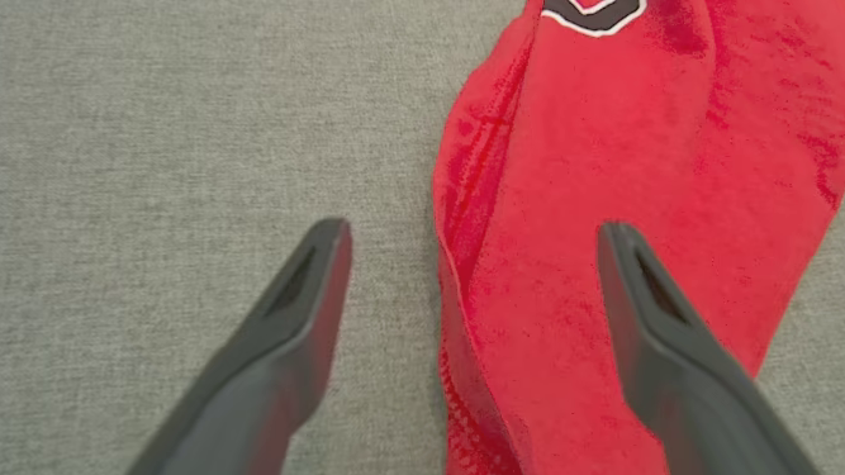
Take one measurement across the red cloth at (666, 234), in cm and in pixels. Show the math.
Physical size ≈ 12.2 cm
Edges: (446, 124), (788, 296)
Apparent size = √((788 − 446)² + (296 − 124)²) = 383 px
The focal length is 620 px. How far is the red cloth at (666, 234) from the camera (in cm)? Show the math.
Depth = focal length × physical size / apparent size = 620 × 12.2 / 383 = 19.7 cm
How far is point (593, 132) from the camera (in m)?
0.206
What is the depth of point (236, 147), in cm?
19.8
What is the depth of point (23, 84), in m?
0.201
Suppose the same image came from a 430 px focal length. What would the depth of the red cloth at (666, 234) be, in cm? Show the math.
Depth = focal length × physical size / apparent size = 430 × 12.2 / 383 = 13.7 cm
